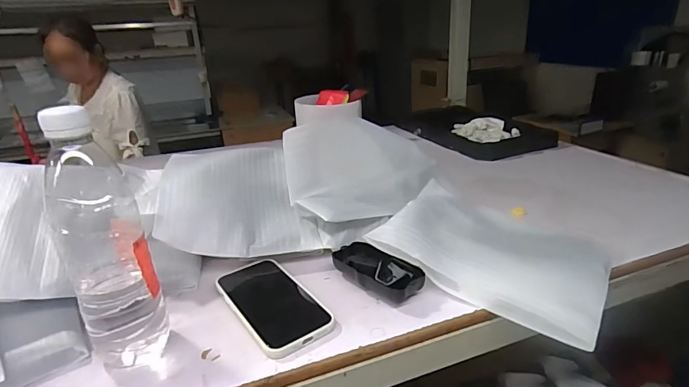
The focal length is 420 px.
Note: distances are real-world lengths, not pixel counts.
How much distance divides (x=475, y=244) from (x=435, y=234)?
0.049 metres

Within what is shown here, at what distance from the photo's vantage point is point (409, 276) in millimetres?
444

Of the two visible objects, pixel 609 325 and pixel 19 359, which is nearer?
pixel 19 359

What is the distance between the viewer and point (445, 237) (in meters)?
0.489

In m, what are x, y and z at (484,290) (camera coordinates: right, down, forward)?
(0.149, 0.103, 0.435)

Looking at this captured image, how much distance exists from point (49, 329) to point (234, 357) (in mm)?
193

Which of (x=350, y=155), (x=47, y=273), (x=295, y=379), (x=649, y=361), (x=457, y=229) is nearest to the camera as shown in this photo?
(x=295, y=379)

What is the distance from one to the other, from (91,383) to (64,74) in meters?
1.535

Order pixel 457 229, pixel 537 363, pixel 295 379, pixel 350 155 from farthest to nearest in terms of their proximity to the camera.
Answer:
pixel 537 363
pixel 350 155
pixel 457 229
pixel 295 379

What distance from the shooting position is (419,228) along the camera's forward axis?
1.619 ft

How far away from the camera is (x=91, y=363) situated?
39.4 cm

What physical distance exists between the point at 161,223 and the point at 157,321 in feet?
0.403

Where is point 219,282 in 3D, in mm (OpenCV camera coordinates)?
(-143, 102, 479)

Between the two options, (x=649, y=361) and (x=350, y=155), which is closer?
(x=350, y=155)

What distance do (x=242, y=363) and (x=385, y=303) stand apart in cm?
15.4

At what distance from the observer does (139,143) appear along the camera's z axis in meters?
1.646

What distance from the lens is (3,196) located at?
47.9 cm

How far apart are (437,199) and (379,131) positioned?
122 millimetres

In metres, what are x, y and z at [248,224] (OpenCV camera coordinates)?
(-0.121, 0.039, 0.531)

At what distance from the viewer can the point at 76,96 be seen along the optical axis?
1.618 metres

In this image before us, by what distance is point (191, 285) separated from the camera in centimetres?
49.6

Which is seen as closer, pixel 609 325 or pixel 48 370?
pixel 48 370

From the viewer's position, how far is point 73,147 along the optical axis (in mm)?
331
